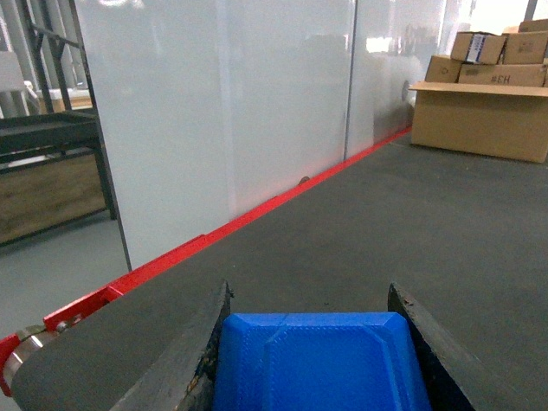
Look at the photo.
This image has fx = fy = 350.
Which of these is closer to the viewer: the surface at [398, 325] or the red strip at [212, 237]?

the surface at [398, 325]

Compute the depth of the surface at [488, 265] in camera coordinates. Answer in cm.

62.8 cm

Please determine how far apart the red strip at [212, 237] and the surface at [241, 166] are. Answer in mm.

188 mm

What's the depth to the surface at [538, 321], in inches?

19.5 in

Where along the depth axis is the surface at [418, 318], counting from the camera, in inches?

3.1 in

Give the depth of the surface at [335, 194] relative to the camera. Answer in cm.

95.0 cm

